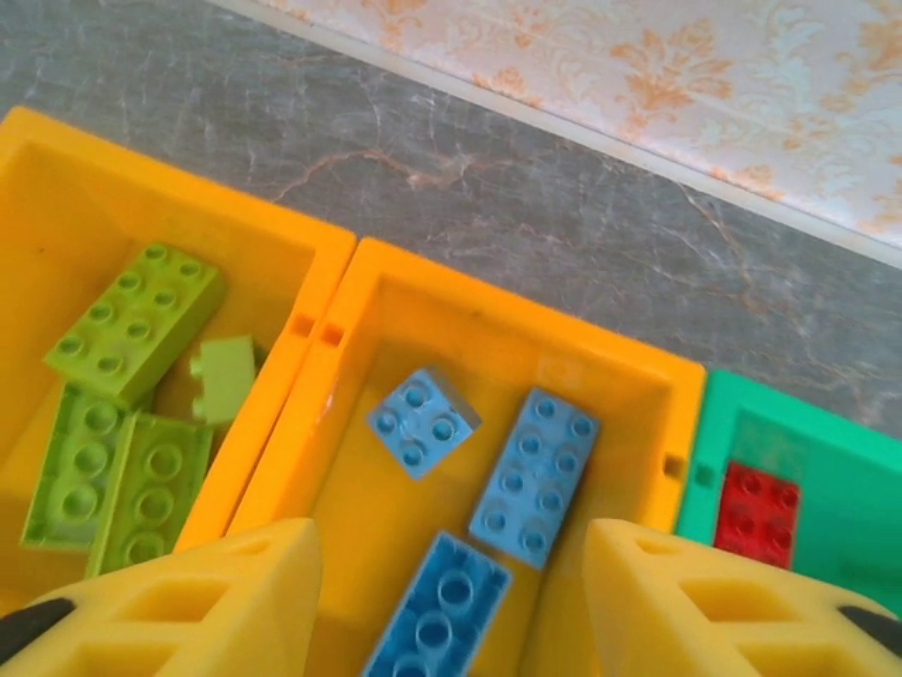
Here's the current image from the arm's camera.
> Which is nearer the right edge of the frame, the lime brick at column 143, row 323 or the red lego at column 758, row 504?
The red lego
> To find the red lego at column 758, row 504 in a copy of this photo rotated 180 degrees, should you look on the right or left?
Left
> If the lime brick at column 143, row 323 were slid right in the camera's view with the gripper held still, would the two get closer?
Yes
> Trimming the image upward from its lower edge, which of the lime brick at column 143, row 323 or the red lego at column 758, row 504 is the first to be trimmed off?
The red lego
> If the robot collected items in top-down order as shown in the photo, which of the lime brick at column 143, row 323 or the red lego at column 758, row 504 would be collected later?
The red lego
